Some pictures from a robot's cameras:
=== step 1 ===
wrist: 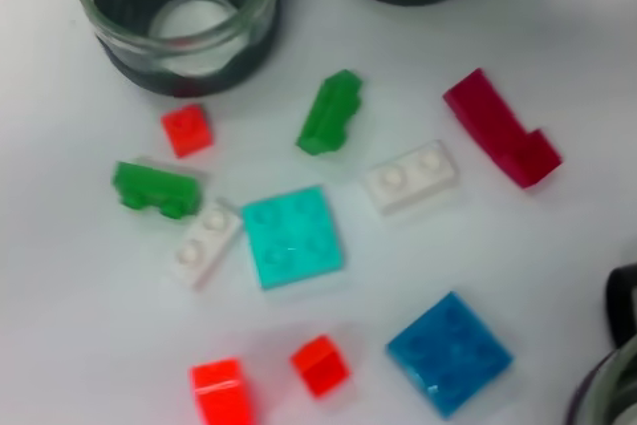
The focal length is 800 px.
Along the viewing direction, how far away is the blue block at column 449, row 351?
Roughly 27.8 centimeters
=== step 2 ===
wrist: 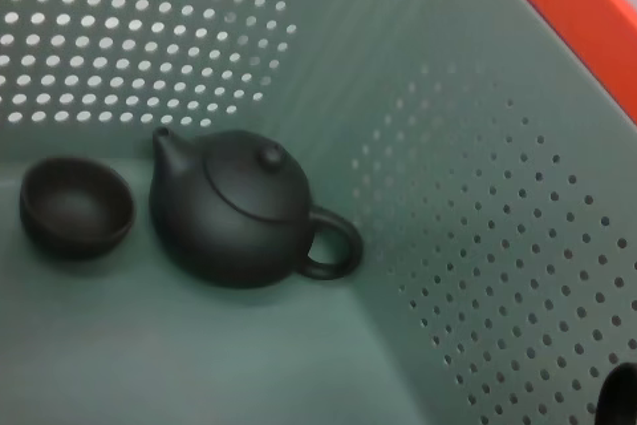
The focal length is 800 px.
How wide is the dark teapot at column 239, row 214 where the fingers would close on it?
Roughly 8.6 centimeters
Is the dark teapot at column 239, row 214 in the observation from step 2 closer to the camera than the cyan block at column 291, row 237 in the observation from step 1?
No
